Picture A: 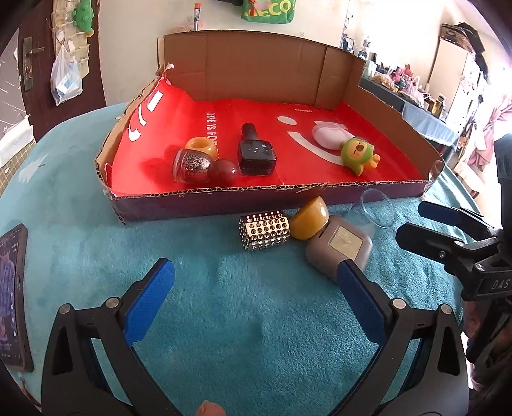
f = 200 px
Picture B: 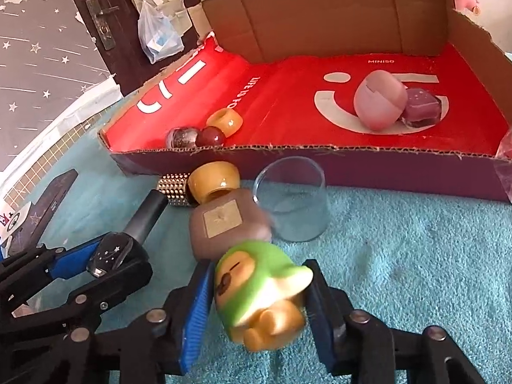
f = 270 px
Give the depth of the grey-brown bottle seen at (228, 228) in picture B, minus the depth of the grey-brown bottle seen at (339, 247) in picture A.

22 mm.

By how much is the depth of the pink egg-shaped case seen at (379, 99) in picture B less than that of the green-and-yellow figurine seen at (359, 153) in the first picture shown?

28 mm.

